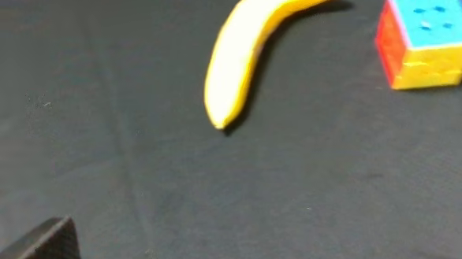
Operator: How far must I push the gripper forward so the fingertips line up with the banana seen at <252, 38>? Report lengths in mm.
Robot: Estimated 298 mm.
